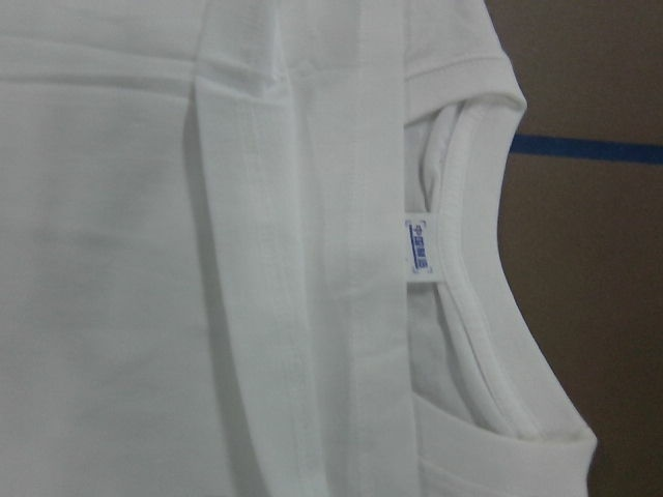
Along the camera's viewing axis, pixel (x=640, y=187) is 224 mm out.
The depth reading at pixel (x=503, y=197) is 220 mm.
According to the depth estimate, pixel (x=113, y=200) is 199 mm from the camera.
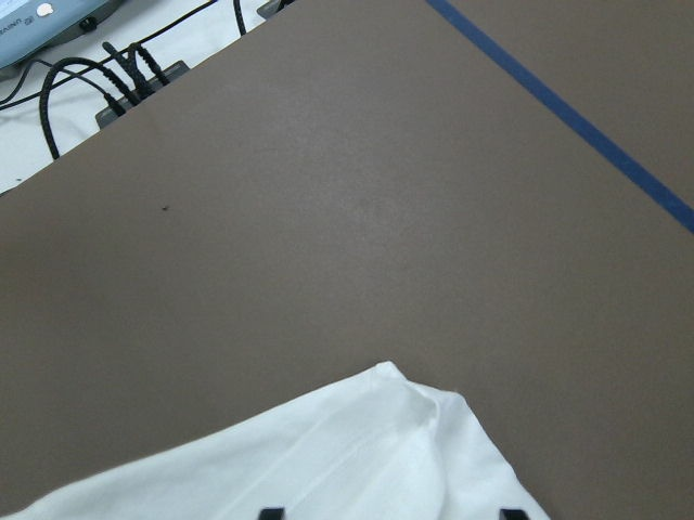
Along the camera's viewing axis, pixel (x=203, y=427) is 249 mm out.
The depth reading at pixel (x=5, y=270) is 298 mm.
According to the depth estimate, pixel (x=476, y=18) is 318 mm from the camera.
